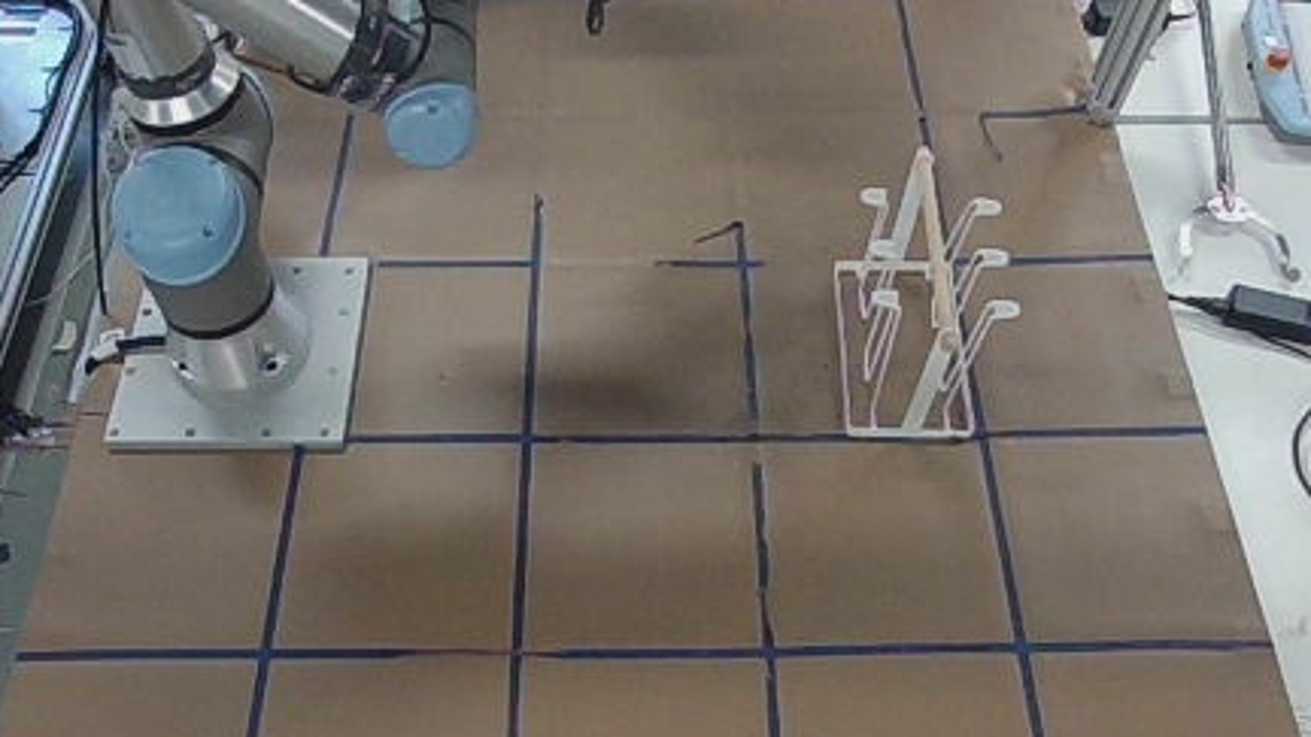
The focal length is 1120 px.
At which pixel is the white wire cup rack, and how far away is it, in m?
(924, 365), 1.073 m
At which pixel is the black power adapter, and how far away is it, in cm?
(1245, 301), 133.3 cm
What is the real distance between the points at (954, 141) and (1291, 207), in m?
0.450
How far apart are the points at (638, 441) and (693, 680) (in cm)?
26.8
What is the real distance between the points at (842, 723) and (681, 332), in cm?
46.8
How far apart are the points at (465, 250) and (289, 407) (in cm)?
28.3
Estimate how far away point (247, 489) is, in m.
1.149
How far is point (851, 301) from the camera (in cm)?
125.8
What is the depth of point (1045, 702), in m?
1.029
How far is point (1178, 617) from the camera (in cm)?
106.5
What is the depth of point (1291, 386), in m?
1.292
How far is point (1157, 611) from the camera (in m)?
1.068
